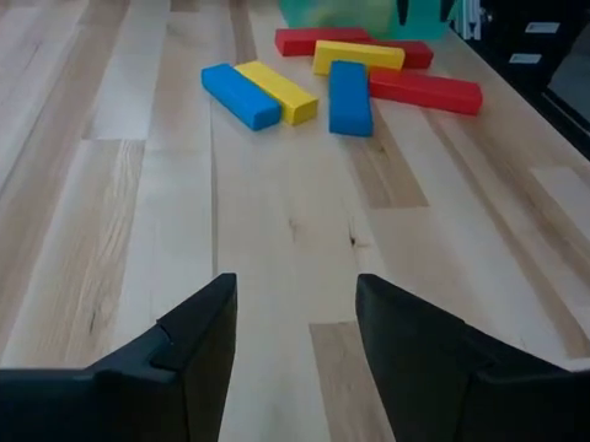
If the image were flipped left-to-right, on which side of the red block at pixel (438,92) would the yellow block at pixel (299,102) be, left or right? -> right
Does the red block at pixel (438,92) fall inside the right half of the frame? -> yes
